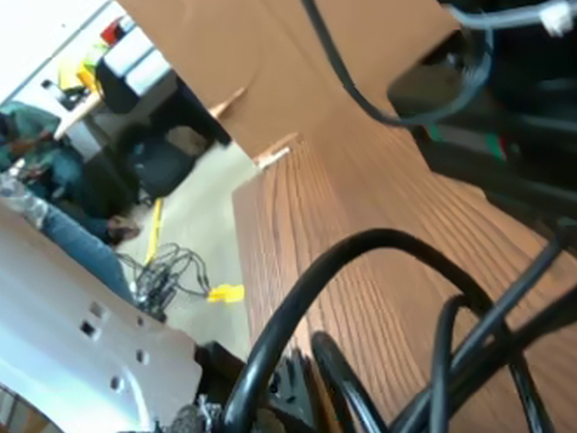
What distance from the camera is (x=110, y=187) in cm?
376.2

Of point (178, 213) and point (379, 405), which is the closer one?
point (379, 405)

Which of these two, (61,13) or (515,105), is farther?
(61,13)

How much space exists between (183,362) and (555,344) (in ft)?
0.781

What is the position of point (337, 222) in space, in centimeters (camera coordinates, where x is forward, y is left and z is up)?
(62.5, -5.2, -0.7)

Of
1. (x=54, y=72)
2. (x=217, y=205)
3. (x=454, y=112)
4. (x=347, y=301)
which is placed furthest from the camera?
(x=54, y=72)

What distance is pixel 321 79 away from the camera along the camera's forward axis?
801 millimetres

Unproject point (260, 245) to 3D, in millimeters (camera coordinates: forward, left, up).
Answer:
(700, 36, -36)

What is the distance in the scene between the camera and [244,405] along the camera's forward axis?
88mm

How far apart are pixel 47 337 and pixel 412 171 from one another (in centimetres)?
44.6

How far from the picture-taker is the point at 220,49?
76.7cm

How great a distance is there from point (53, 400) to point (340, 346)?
0.930ft

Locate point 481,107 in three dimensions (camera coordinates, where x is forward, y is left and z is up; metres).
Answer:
(0.136, -0.045, 0.025)

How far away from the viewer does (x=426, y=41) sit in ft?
2.640

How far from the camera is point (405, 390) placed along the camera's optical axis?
1.359 feet

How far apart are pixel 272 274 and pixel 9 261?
0.424m

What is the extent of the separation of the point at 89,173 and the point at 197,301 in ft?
5.354

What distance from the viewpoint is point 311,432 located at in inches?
16.08

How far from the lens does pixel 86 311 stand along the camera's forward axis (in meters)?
0.244

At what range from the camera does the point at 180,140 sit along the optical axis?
379.3 cm

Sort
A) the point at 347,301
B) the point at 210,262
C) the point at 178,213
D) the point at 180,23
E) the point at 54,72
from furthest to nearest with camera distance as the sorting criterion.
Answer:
1. the point at 54,72
2. the point at 178,213
3. the point at 210,262
4. the point at 180,23
5. the point at 347,301

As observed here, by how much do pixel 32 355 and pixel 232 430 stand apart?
7.16 inches

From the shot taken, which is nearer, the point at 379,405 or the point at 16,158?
the point at 379,405
